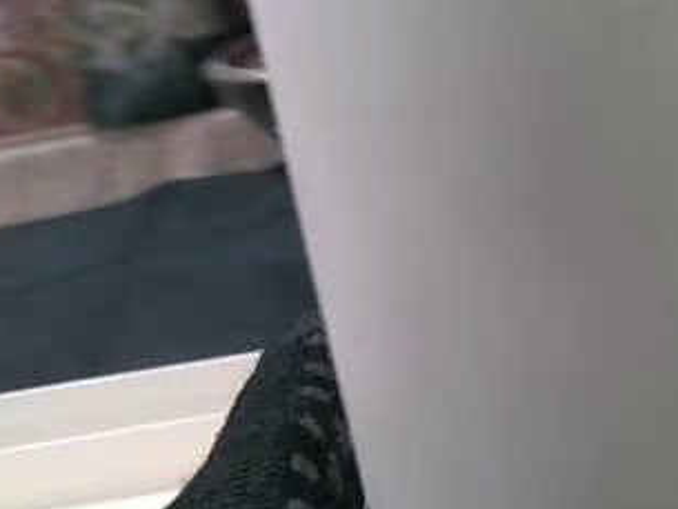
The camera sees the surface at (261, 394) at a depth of 77 mm.
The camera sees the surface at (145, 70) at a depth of 1051 mm.
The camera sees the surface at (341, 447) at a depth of 70 mm.
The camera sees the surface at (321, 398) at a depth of 73 mm.
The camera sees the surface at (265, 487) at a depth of 66 mm.
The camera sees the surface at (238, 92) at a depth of 851 mm.
